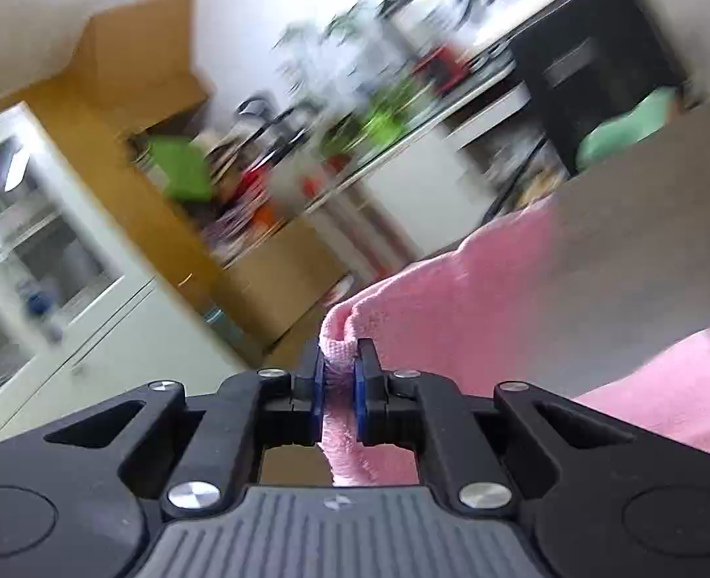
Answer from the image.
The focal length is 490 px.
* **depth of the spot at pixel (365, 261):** 2138 millimetres
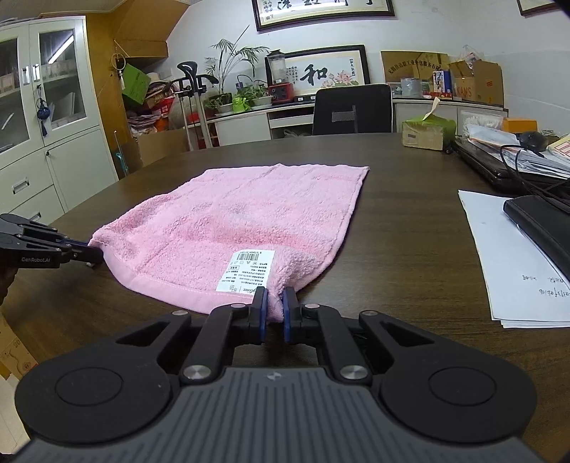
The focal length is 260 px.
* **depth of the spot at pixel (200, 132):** 1857 millimetres
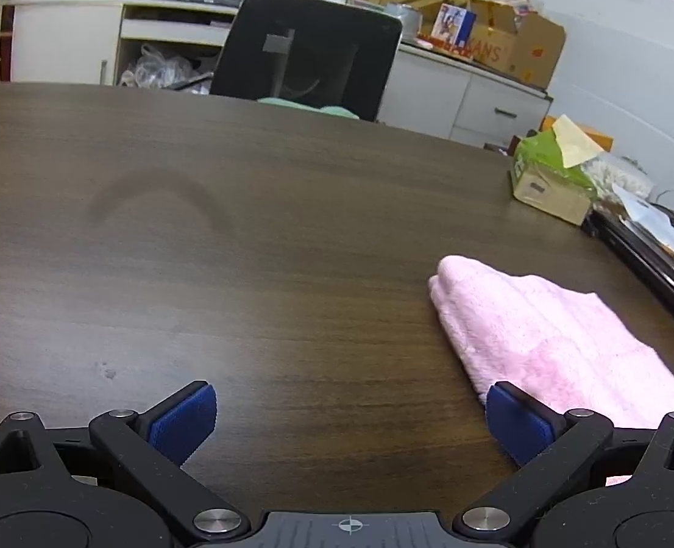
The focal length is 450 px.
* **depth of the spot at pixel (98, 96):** 468 millimetres
